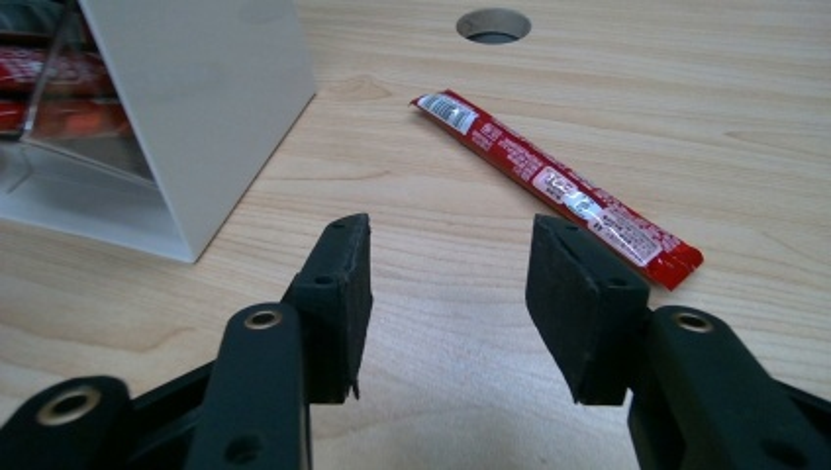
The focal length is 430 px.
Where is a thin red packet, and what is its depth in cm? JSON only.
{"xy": [665, 259], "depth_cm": 15.5}
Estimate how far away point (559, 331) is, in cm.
8.8
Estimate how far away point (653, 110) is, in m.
0.220
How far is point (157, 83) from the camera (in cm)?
14.2
